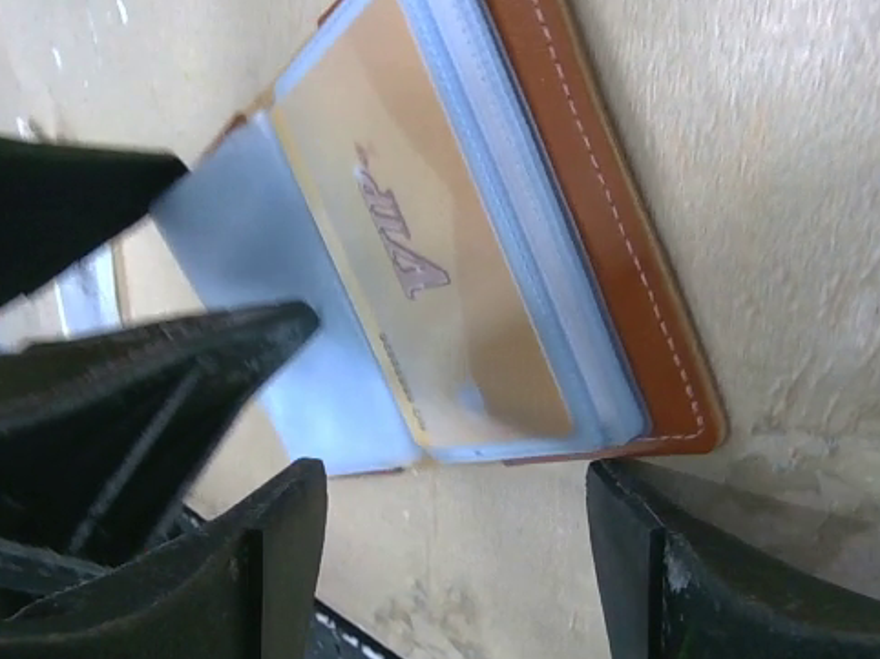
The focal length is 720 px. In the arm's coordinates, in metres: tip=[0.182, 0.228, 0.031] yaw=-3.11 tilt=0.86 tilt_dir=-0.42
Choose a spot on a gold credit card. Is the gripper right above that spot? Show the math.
Gold credit card: pixel (364, 130)
Spot straight below the gripper: (496, 450)
Offset right in the image ≈ -0.034 m
Offset up in the image ≈ 0.063 m
Image right, in the arm's axes = (cos(yaw), sin(yaw)) = (cos(-3.11), sin(-3.11)) = (-1.000, -0.032)
Image up, in the arm's axes = (-sin(yaw), cos(yaw)) = (0.032, -1.000)
Move = offset right × image right + offset up × image up = -0.034 × (-1.000, -0.032) + 0.063 × (0.032, -1.000) = (0.036, -0.062) m
Goal = tip + move = (0.182, 0.228) + (0.036, -0.062) = (0.218, 0.166) m
Distance to move = √(0.036² + (-0.062)²) = 0.072 m
Lined up (within 0.02 m)? 0.072 ≥ 0.02, so no
